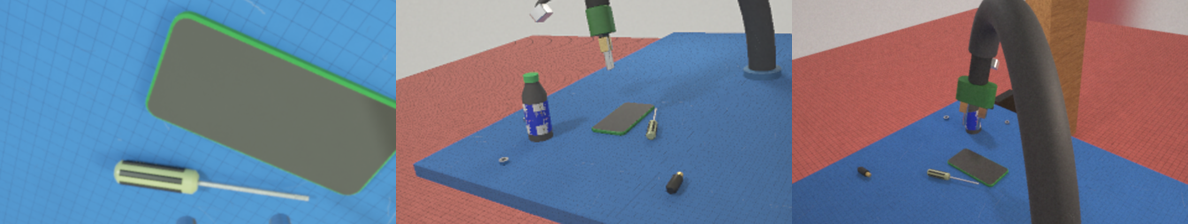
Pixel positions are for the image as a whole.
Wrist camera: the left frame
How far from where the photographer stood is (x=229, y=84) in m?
0.247

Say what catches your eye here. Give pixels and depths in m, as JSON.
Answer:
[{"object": "phone", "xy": [275, 105], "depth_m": 0.248}, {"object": "screwdriver", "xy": [176, 179], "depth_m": 0.286}]

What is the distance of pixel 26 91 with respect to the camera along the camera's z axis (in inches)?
11.46

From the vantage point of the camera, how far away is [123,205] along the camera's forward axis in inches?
13.27

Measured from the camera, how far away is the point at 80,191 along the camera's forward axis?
338 millimetres

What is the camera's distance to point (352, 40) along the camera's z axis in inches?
8.91
